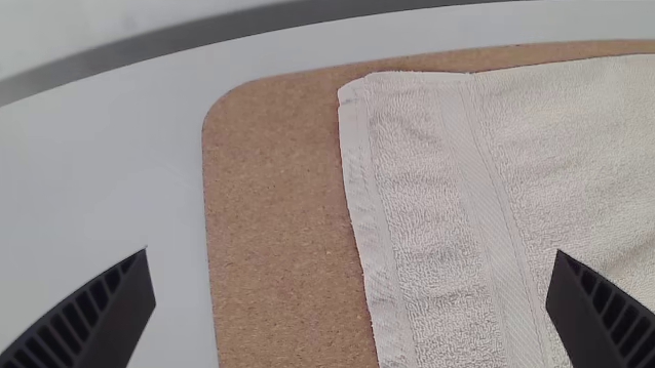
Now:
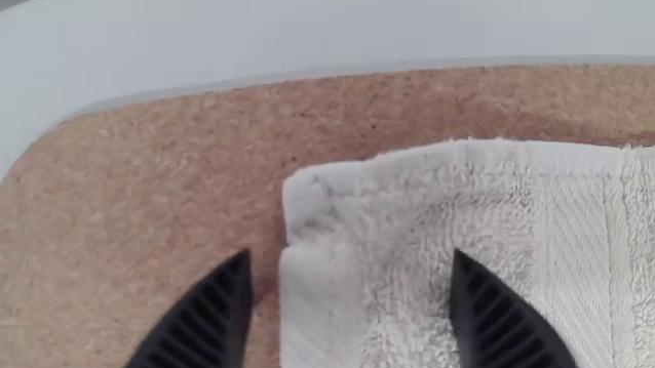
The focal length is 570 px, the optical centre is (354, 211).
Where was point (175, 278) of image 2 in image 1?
[297, 124]
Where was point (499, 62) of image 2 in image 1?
[413, 54]
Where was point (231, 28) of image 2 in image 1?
[312, 52]
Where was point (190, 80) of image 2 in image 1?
[298, 68]
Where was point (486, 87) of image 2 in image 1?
[408, 61]
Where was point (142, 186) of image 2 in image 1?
[282, 98]
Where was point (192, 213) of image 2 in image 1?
[303, 104]
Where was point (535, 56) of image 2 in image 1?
[427, 51]
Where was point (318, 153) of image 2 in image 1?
[348, 84]
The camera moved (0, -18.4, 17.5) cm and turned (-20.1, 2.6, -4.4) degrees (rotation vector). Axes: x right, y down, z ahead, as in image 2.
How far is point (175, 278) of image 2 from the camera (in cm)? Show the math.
Match in image 1: (297, 124)
Lens distortion: too large to triangulate
Depth by eye ≈ 12.3 cm
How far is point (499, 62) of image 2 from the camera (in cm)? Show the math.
Match in image 1: (413, 54)
Lens distortion: too large to triangulate
Depth by eye ≈ 13.4 cm
